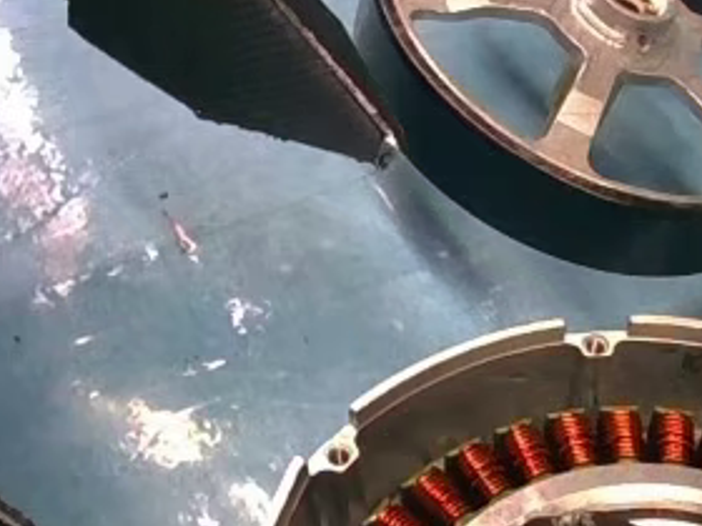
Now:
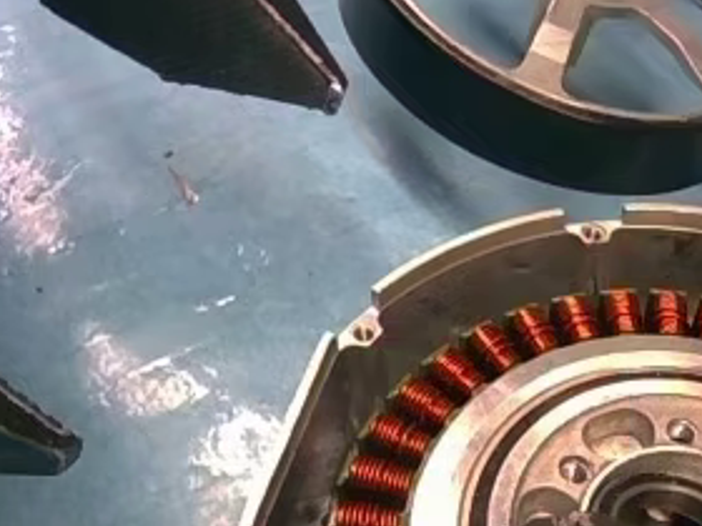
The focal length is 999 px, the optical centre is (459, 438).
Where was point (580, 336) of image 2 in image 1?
[575, 462]
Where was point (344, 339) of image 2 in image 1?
[317, 463]
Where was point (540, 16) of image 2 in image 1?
[568, 80]
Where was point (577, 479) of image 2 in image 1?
out of view
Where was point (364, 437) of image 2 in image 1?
out of view
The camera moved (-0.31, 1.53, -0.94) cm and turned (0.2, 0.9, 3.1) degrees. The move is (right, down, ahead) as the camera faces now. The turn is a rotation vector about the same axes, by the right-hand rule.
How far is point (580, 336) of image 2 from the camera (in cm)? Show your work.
In image 1: (575, 462)
Lens distortion: small
Without the rotation = (575, 462) rotated by (-0.2, -0.9, -3.1) degrees = (560, 460)
Disparity in y = 460 − 336 = 124 px
Pixels from centre = 460 − 438 = 22 px
Depth = (focal length × move down − pixels from centre × move ahead) / disparity = (999 × 1.53 − 22 × (-0.94)) / 124 = (1528.47 − (-20.68)) / 124 = 1549.15 / 124 = 12.5 cm
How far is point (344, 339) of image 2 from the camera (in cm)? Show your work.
In image 1: (317, 463)
Lens distortion: small
Without the rotation = (317, 463) rotated by (-0.2, -0.9, -3.1) degrees = (303, 475)
Disparity in y = 475 − 339 = 136 px
Pixels from centre = 475 − 438 = 37 px
Depth = (focal length × move down − pixels from centre × move ahead) / disparity = (999 × 1.53 − 37 × (-0.94)) / 136 = (1528.47 − (-34.78)) / 136 = 1563.25 / 136 = 11.5 cm
